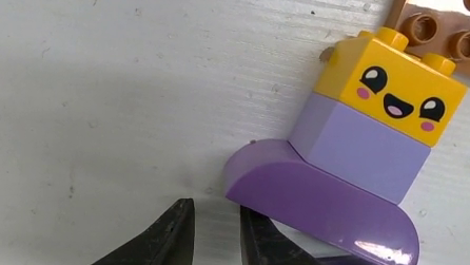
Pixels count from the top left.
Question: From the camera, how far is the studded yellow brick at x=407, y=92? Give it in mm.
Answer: ~112 mm

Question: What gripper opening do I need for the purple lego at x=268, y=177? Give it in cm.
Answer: ~2 cm

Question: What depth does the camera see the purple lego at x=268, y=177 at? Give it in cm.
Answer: ~12 cm

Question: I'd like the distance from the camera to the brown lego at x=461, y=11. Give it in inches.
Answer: ~5 in

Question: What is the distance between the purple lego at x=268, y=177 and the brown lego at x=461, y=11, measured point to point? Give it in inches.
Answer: ~3 in

